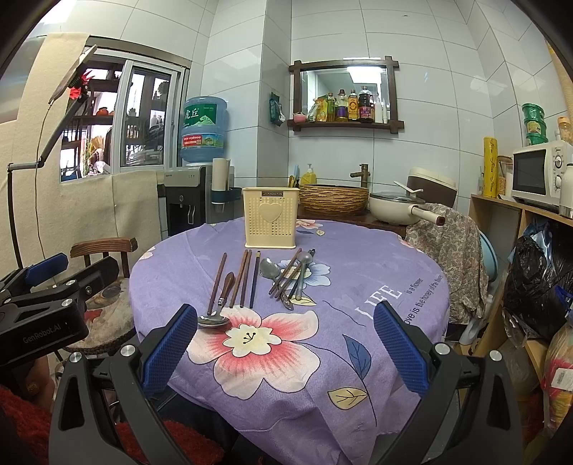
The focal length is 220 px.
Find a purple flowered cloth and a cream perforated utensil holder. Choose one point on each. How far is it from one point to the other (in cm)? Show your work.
Purple flowered cloth: at (307, 381), depth ≈ 18.8 cm
Cream perforated utensil holder: at (269, 207), depth ≈ 54.7 cm
Difference in the image plane ≈ 23.5 cm
Depth difference = 54.7 − 18.8 = 35.9 cm
Straight-line distance = √(difference in the image plane² + depth difference²) = √(23.5² + 35.9²) = 42.9 cm
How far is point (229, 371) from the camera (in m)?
0.199
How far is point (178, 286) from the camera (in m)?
0.357
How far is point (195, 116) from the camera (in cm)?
97.8
